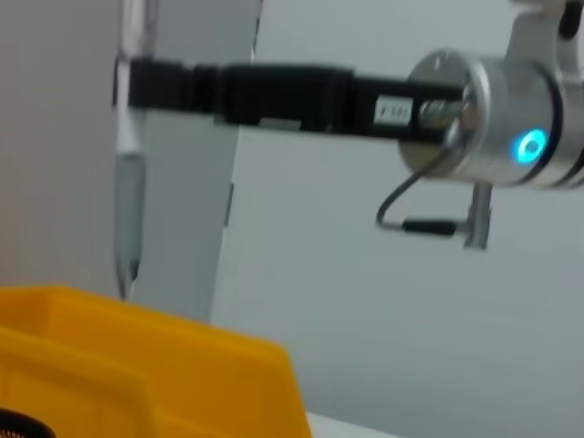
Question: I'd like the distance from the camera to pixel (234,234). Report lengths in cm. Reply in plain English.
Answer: Pixel (234,234) appears at a camera distance of 93.4 centimeters.

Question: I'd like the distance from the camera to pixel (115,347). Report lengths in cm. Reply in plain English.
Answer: Pixel (115,347) appears at a camera distance of 58.7 centimeters.

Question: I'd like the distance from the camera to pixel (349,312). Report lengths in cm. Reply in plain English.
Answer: Pixel (349,312) appears at a camera distance of 91.8 centimeters.

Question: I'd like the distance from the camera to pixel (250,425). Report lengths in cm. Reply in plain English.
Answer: Pixel (250,425) appears at a camera distance of 54.1 centimeters.

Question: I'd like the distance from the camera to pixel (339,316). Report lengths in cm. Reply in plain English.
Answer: Pixel (339,316) appears at a camera distance of 91.9 centimeters.

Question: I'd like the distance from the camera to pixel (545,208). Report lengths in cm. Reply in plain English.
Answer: Pixel (545,208) appears at a camera distance of 90.2 centimeters.

